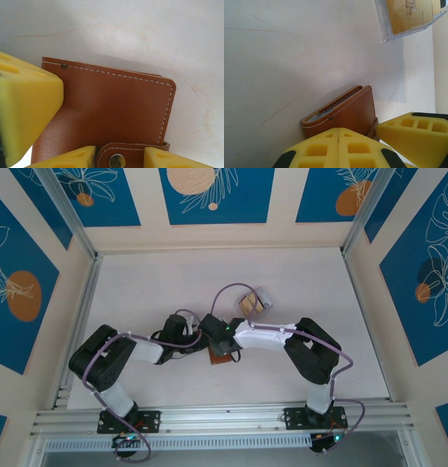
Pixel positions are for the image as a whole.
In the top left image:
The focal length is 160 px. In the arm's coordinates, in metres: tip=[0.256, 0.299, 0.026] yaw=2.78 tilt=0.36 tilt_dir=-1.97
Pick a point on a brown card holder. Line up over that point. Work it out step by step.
Brown card holder: pixel (115, 105)
Spot straight below the gripper: (120, 154)
Offset right in the image ≈ -0.004 m
Offset up in the image ≈ 0.030 m
Image right, in the arm's axes = (cos(yaw), sin(yaw)) = (cos(2.78), sin(2.78)) = (-0.935, 0.354)
Image up, in the arm's axes = (-sin(yaw), cos(yaw)) = (-0.354, -0.935)
Move = offset right × image right + offset up × image up = -0.004 × (-0.935, 0.354) + 0.030 × (-0.354, -0.935) = (-0.007, -0.029) m
Target = tip + move = (0.256, 0.299) + (-0.007, -0.029) = (0.249, 0.270) m
Length of the move = √((-0.007)² + (-0.029)²) = 0.030 m
Already lined up (within 0.02 m)? 0.030 ≥ 0.02, so no
